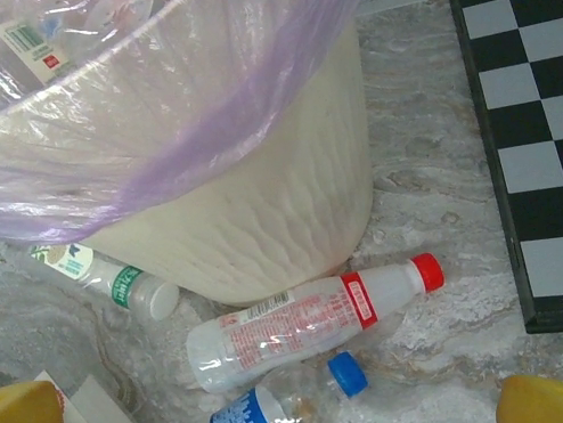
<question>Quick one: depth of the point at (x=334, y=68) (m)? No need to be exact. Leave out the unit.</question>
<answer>0.21</answer>
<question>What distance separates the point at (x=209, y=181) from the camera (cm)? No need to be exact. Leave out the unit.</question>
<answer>20</answer>
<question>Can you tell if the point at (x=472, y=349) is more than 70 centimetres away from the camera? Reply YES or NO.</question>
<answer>NO.</answer>
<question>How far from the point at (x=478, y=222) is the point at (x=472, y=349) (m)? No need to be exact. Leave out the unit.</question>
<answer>0.11</answer>
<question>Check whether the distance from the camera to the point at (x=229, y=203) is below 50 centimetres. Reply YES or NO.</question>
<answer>YES.</answer>
